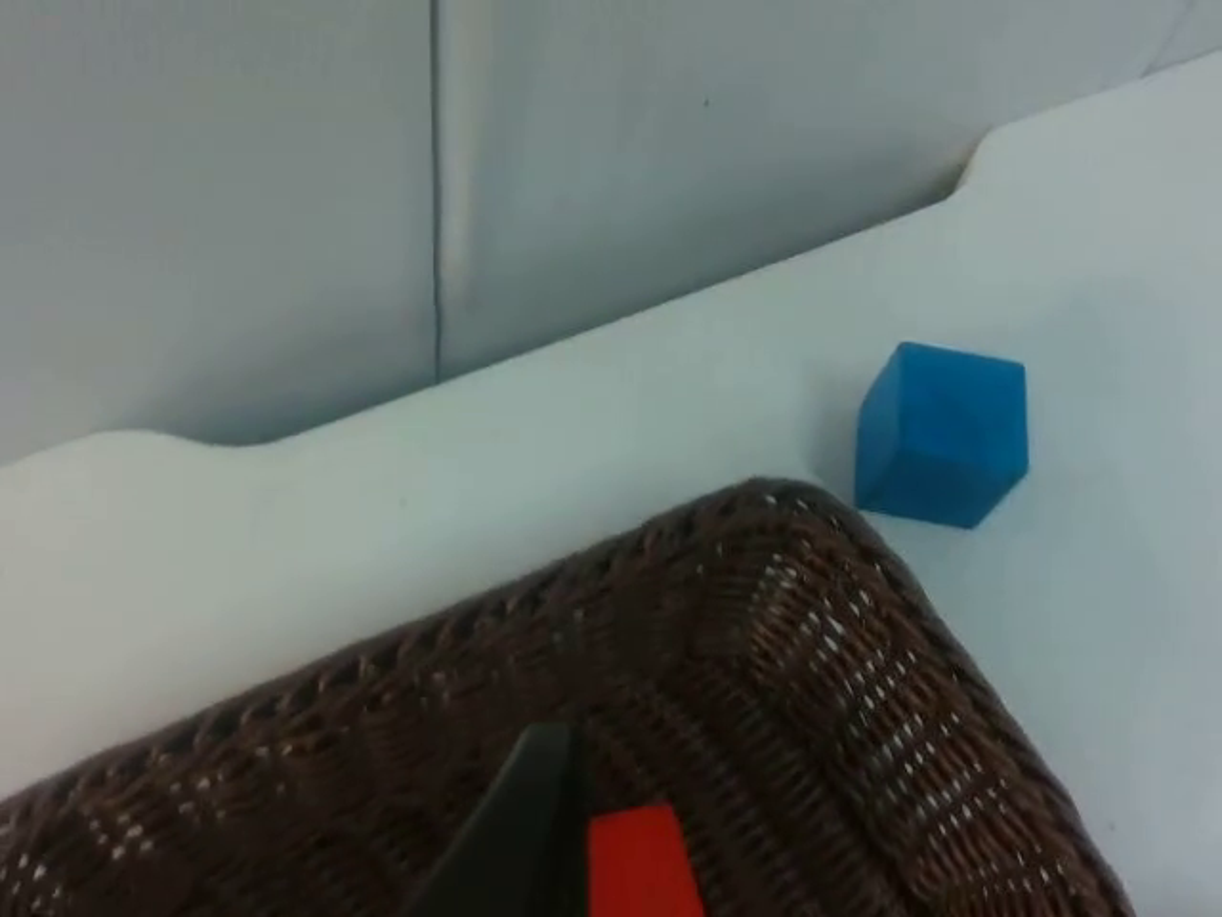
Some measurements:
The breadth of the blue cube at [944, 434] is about 6.9 centimetres.
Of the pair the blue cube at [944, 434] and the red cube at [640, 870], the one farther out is the blue cube.
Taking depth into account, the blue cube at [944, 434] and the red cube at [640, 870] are 19.6 centimetres apart.
